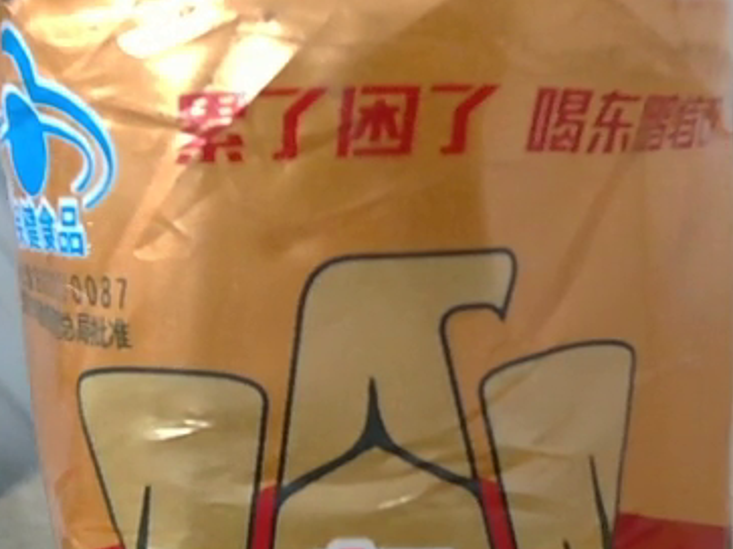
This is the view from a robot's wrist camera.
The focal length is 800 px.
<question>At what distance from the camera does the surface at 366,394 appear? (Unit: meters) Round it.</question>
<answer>I'd say 0.06m.</answer>
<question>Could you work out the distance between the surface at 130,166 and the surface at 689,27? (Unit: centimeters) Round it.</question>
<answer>Around 4cm.</answer>
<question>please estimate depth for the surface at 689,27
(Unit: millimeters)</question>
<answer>Maybe 59mm.</answer>
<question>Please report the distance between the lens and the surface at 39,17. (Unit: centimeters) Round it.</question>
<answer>Its depth is about 6cm.</answer>
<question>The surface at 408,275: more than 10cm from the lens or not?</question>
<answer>no</answer>
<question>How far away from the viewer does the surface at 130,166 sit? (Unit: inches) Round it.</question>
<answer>The depth is 2in.</answer>
